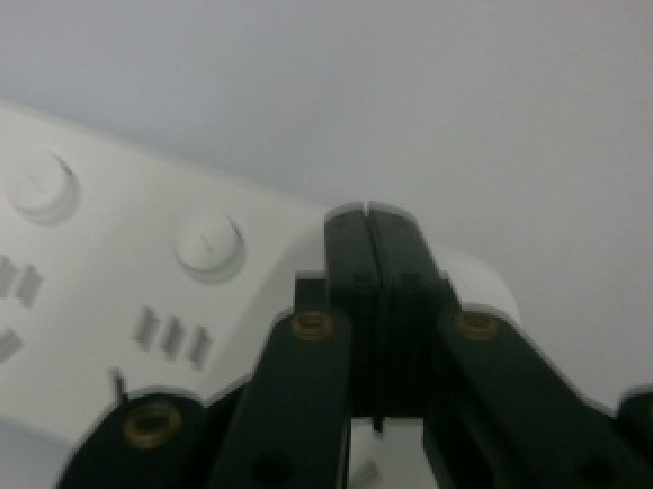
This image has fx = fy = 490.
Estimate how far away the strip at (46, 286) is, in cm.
11.1
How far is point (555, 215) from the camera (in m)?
0.14
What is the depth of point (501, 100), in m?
0.15
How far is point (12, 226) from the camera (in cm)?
11.3
